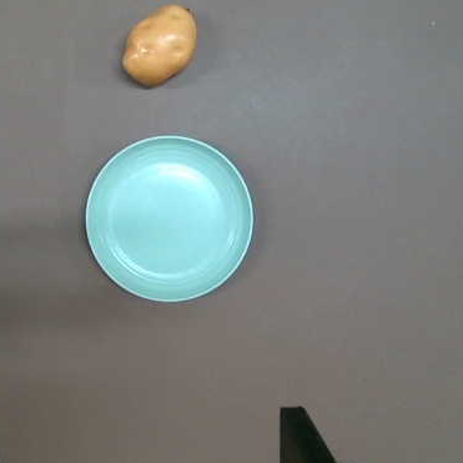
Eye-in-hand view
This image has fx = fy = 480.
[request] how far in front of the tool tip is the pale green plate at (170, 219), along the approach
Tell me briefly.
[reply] 43.4 cm.
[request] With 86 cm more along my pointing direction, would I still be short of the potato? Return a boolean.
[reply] false
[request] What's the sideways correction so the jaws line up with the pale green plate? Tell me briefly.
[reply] Something like 0.4 cm right.
